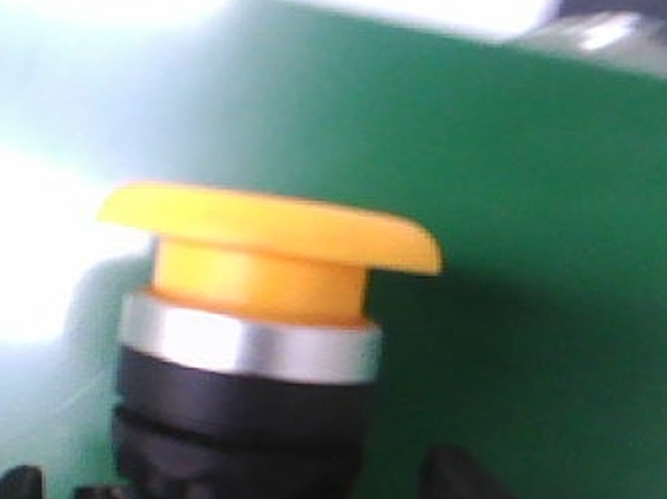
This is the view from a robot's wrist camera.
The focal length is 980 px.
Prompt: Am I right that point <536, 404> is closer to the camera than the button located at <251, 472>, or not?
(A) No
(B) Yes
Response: (A) No

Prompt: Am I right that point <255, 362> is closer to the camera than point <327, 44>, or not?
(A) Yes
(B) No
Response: (A) Yes

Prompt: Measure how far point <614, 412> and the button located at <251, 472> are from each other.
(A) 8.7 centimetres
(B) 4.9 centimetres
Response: (A) 8.7 centimetres

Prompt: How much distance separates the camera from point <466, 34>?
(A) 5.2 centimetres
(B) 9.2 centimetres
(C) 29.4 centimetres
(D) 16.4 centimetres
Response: (D) 16.4 centimetres

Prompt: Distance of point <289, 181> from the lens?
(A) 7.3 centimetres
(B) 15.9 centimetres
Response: (B) 15.9 centimetres

